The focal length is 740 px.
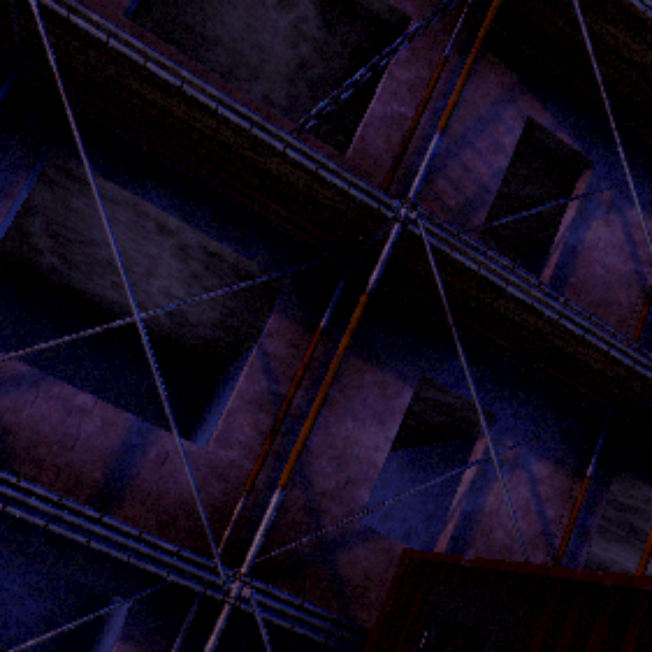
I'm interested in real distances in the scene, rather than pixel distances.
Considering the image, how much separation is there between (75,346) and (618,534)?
39.0 ft

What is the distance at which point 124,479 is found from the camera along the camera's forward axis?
7.84 meters

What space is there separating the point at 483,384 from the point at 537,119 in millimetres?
3812

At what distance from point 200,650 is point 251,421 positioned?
102 inches

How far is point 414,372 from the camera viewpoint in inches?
362

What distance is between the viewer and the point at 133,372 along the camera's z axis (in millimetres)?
16021

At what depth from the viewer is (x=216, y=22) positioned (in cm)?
1289

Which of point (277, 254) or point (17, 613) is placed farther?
point (17, 613)

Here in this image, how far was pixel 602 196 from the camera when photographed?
10.7 meters

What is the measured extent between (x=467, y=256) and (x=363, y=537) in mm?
3400

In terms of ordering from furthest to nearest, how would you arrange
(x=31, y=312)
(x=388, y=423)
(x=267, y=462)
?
(x=31, y=312), (x=388, y=423), (x=267, y=462)

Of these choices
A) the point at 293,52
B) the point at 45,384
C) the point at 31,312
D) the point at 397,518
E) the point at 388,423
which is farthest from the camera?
the point at 31,312

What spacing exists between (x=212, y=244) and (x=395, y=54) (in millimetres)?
3052

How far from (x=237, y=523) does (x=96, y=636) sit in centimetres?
783

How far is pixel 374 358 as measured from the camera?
9.06 meters

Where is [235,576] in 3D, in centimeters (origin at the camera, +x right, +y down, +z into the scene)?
(-79, 220, 623)

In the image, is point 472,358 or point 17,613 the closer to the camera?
point 472,358

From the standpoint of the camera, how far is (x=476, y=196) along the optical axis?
33.0 ft

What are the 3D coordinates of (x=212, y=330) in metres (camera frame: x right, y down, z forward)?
(-2.02, 0.17, 13.59)

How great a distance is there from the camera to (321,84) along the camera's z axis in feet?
42.9

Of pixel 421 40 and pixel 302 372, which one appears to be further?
pixel 421 40

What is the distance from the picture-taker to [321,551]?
8.28 m

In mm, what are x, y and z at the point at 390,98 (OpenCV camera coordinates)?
(841, -2775, 9978)
